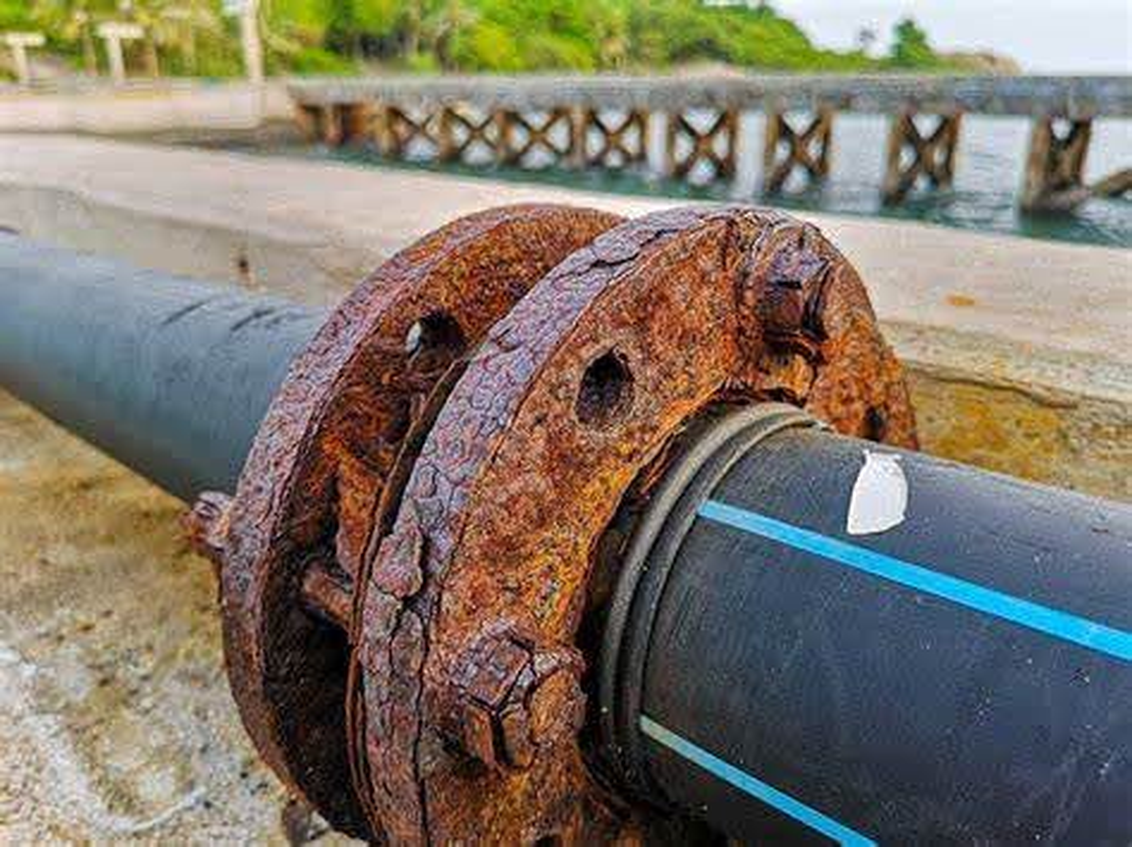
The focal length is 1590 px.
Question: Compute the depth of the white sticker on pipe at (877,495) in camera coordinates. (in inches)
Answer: approx. 17.1 in

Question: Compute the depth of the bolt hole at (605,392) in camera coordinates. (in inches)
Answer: approx. 17.6 in

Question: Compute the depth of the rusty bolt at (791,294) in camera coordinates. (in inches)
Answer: approx. 18.5 in

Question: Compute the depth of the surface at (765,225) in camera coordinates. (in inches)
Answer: approx. 18.6 in

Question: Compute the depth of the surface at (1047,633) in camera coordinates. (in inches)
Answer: approx. 15.2 in

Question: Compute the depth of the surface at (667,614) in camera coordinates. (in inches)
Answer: approx. 17.3 in

